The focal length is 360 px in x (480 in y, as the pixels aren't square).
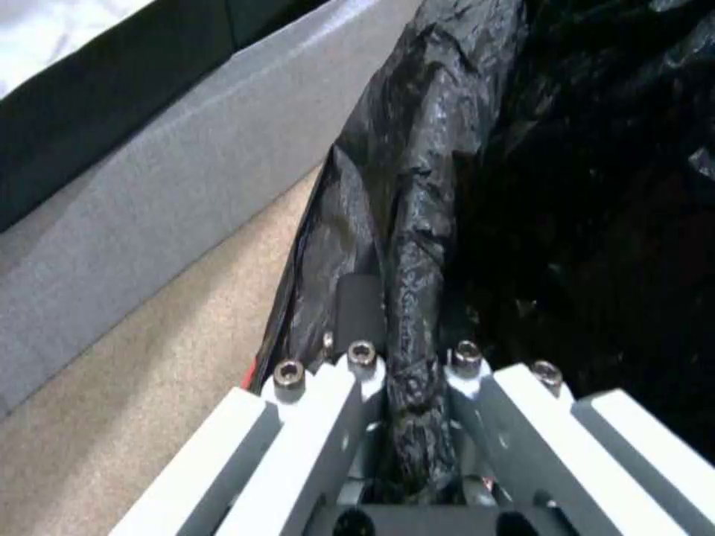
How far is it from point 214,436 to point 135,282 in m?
0.47

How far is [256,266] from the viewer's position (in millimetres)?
536

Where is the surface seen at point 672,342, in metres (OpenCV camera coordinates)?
(0.170, 0.031, 0.196)

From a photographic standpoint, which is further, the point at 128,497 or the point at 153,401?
the point at 153,401

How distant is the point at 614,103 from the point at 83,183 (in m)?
0.44

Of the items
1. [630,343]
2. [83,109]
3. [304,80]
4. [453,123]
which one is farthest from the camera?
[304,80]

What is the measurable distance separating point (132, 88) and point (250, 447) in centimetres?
38.6

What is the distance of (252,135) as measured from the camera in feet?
1.66

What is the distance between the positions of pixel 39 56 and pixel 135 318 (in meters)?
0.28

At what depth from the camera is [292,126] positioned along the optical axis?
55.5 cm

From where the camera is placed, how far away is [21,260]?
350 mm

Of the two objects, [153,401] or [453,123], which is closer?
[453,123]

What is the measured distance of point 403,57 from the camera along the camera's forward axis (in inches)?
5.15

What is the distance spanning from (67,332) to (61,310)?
0.095ft

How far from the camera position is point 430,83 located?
117 millimetres

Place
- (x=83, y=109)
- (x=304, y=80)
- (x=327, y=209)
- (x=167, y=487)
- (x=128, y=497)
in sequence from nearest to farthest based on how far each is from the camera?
(x=167, y=487)
(x=327, y=209)
(x=83, y=109)
(x=128, y=497)
(x=304, y=80)

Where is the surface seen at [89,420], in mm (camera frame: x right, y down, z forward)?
(-310, 133, 418)

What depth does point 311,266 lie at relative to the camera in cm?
14.2

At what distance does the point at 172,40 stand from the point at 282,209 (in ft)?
0.82

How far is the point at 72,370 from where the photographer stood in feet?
1.46

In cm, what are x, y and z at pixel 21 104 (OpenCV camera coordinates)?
(-25.6, -9.3, 27.6)

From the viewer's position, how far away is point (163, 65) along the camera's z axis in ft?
1.25
